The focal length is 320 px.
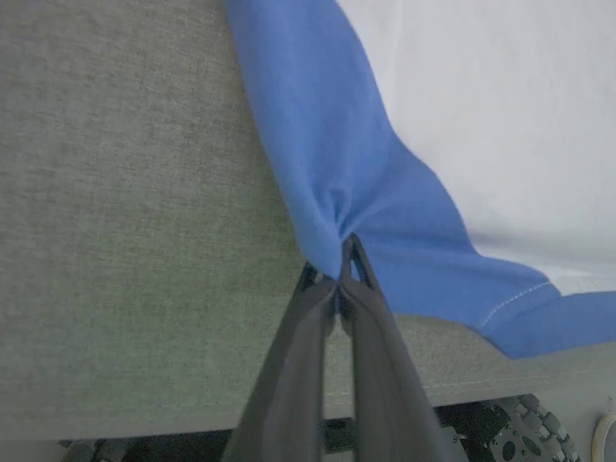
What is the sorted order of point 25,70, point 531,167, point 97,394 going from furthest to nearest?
point 531,167, point 97,394, point 25,70

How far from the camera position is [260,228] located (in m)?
0.131

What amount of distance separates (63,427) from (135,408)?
0.95 inches

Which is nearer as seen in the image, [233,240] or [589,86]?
[233,240]

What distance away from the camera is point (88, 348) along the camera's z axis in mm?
117

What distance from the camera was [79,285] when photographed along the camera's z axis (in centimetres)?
11.3

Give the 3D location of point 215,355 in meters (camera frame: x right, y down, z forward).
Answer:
(-0.037, 0.050, 0.132)

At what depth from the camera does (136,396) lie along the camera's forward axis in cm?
12.5

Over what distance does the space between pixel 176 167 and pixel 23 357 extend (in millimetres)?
84

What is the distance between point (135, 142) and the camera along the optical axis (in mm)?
111

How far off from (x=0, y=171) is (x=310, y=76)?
0.359ft

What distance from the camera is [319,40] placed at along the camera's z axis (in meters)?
0.125

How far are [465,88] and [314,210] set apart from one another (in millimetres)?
109

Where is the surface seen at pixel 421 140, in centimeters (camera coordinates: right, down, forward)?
(5.4, -4.4, 14.7)

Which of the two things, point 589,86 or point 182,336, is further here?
point 589,86

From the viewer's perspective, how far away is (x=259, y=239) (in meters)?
0.132

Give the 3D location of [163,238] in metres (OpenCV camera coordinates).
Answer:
(-0.053, 0.003, 0.119)

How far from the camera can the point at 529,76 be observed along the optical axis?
6.58 inches

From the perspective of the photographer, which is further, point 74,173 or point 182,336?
point 182,336

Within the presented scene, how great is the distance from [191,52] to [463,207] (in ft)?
0.451

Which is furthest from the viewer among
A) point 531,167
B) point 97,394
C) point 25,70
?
point 531,167

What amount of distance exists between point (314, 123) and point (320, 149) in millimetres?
11

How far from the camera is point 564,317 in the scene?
0.186 meters
